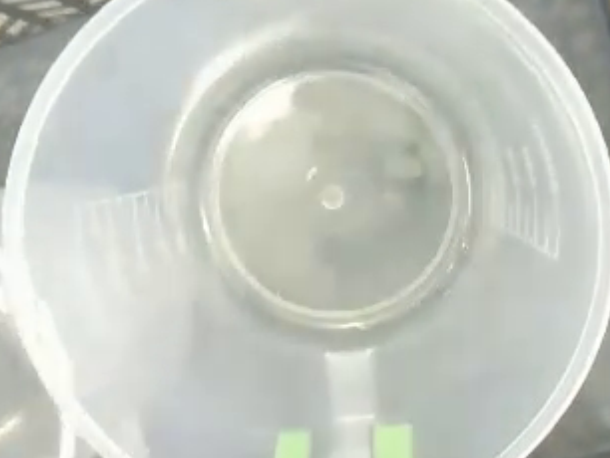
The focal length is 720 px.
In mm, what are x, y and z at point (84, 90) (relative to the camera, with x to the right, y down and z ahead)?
(-37, -24, 118)

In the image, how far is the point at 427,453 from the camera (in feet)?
0.43

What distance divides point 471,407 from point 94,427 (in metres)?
0.07

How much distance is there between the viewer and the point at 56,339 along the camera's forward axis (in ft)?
0.39

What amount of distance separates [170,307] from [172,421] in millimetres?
36

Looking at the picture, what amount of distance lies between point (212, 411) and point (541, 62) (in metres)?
0.10

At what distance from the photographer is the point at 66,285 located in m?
0.13

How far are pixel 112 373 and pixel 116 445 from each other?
0.058ft

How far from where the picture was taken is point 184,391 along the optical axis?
149mm

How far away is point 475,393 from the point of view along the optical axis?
0.14m

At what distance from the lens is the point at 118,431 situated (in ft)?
0.40

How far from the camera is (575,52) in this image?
23.3 centimetres

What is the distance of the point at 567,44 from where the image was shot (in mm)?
233

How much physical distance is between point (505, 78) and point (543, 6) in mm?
126

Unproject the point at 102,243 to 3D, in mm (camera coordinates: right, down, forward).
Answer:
(-41, 3, 143)

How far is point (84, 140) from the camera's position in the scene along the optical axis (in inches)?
5.01

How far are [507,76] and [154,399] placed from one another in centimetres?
9.0

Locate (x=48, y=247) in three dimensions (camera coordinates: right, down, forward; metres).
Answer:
(-0.045, 0.003, 0.122)
